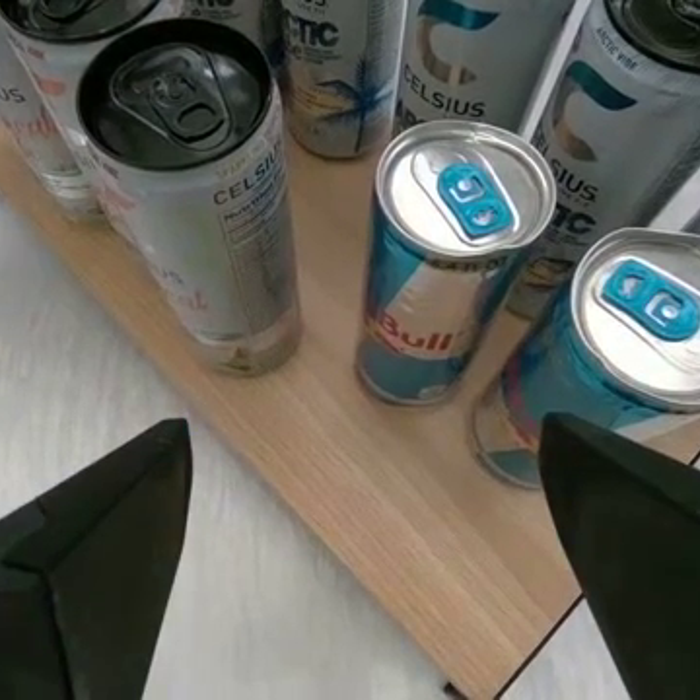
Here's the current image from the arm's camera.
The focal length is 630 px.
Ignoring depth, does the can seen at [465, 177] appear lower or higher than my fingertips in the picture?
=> Higher
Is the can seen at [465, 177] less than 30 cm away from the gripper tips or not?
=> Yes
